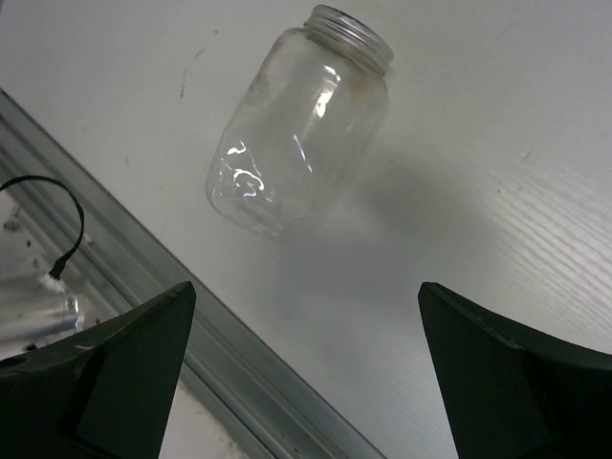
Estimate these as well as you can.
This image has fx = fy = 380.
Camera distance of the point at [363, 38]? I need it in centimetres. A rough figure will do. Answer: 21 centimeters
Is the point at [387, 268] or the point at [130, 445] the nearer one? Answer: the point at [130, 445]
hey which is further back, the point at [503, 250] or the point at [338, 445] Answer: the point at [338, 445]
For this image, determine the depth of the point at [400, 89]. I need it in centimetres. A rough figure will do. Answer: 24 centimeters
